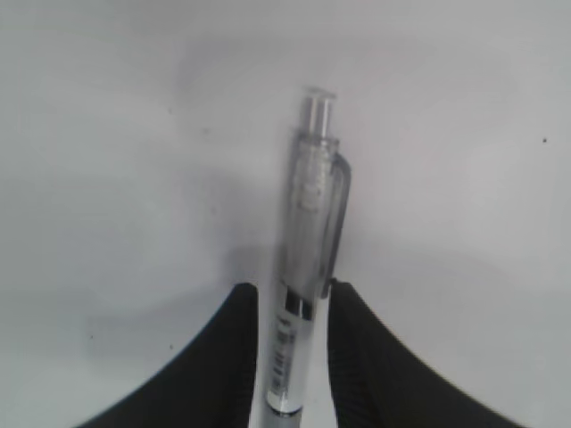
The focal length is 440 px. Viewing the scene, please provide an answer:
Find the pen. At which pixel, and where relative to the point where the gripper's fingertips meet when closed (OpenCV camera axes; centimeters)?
[309, 240], offset (0.4, -2.1, -0.1)

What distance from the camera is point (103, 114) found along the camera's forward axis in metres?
0.11

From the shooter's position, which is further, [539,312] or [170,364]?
[539,312]

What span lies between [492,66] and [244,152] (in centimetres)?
7.1

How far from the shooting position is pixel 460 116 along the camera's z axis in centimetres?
12.3

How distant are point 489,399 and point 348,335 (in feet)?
0.32

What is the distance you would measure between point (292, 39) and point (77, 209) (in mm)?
71

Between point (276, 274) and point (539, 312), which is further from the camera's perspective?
point (539, 312)

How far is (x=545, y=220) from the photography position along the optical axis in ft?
0.45

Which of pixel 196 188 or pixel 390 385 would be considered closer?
pixel 390 385

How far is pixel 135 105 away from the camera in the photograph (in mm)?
111

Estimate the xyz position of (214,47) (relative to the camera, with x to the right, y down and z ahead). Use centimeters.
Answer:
(-1.8, -3.8, 10.9)

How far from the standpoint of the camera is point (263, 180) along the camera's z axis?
0.12m

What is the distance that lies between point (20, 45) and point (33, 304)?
0.07 m

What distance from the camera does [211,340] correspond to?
88mm

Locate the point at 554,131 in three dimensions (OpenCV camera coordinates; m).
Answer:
(0.078, -0.020, 0.129)

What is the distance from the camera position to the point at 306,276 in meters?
0.12

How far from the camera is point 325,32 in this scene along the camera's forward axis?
0.366 ft
